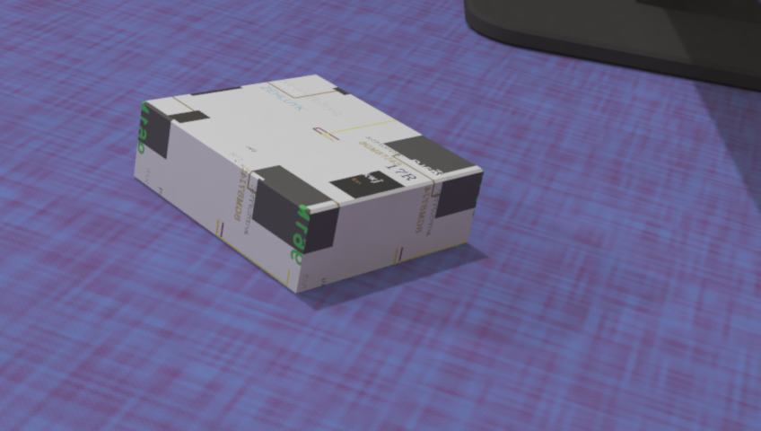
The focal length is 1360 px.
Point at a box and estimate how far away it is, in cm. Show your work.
Location: (306, 179)
Endpoints: (157, 99), (429, 253)
Apparent size = sqrt((429 - 157)^2 + (253 - 99)^2) = 313 px
Actual size: about 9.8 cm
Depth = focal length * actual size / apparent size = 1360 * 9.8 / 313 = 42.6 cm
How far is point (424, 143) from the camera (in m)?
0.437
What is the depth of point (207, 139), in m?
0.408
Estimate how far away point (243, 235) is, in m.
0.402
